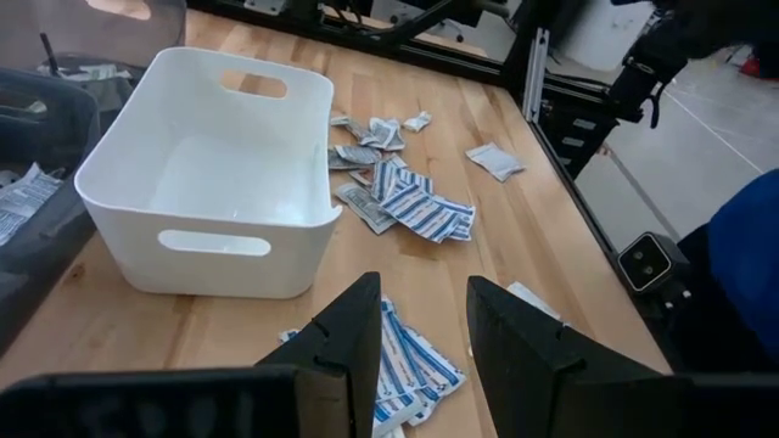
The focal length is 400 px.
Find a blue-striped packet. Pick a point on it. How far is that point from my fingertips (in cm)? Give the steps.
Where the fingertips would meet: pixel (429, 291), depth ≈ 11.0 cm
Blue-striped packet: pixel (409, 205), depth ≈ 36.5 cm
Ahead = object depth − fingertip depth = 36.5 − 11.0 = 25.5 cm
Right of the fingertips ≈ 0.5 cm
Down from the fingertips ≈ -3.5 cm
Straight-line distance = √(ahead² + right² + down²) = √(25.5² + 0.5² + (-3.5)²) = 25.7 cm
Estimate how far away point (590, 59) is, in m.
3.523
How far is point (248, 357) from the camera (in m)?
0.237
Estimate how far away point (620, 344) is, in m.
0.327
